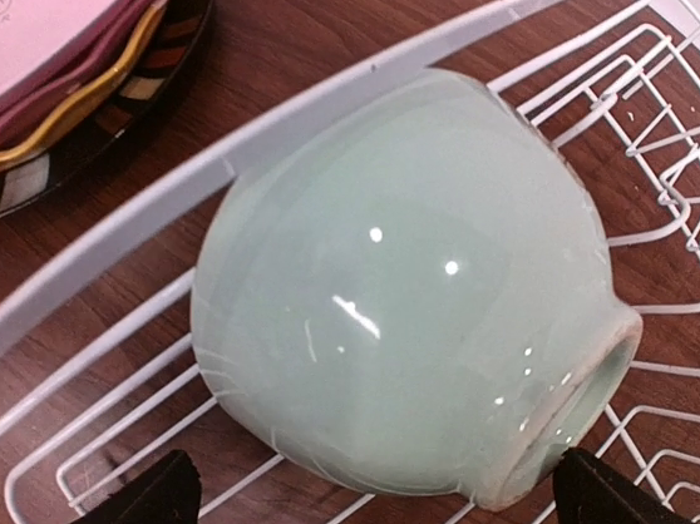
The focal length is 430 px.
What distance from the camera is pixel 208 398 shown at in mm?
158

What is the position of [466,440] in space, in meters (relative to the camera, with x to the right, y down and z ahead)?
(0.020, 0.031, 0.067)

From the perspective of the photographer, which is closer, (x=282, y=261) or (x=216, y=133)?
(x=282, y=261)

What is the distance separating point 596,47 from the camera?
0.762ft

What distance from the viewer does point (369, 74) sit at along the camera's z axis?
66mm

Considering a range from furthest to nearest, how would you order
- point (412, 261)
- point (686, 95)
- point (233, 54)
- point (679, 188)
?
point (686, 95) > point (679, 188) > point (233, 54) > point (412, 261)

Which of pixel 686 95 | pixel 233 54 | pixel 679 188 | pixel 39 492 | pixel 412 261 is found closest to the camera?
pixel 412 261

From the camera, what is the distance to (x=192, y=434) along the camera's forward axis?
0.503 feet

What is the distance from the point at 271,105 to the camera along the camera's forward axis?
18.9cm

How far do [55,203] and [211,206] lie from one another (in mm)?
79

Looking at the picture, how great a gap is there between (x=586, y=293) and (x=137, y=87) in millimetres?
184

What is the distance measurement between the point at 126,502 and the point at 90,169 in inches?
6.16

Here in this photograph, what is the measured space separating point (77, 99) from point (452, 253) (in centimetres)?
15.5

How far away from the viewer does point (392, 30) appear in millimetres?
209

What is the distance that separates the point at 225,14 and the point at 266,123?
0.187 meters

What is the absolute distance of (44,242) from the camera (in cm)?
16.1

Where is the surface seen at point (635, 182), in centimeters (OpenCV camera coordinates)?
(16.9, -4.7, 21.0)

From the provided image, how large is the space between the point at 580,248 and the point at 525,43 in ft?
0.682

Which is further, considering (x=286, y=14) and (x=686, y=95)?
(x=686, y=95)

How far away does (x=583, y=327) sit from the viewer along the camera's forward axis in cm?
6.6

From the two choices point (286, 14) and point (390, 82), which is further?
point (286, 14)

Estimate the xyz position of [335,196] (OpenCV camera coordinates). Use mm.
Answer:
(-2, -11, 70)

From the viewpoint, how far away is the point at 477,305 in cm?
6.6
